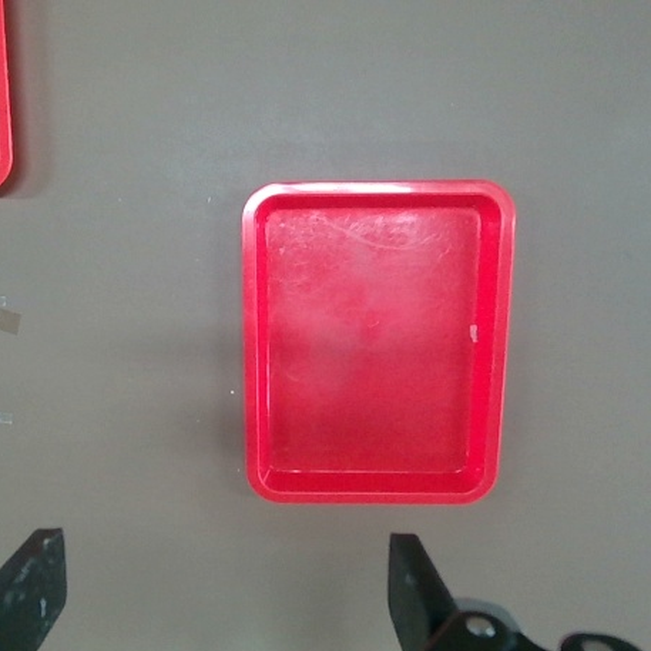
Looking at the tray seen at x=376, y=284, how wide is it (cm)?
26.1 cm

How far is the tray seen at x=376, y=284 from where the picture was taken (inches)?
22.4 in

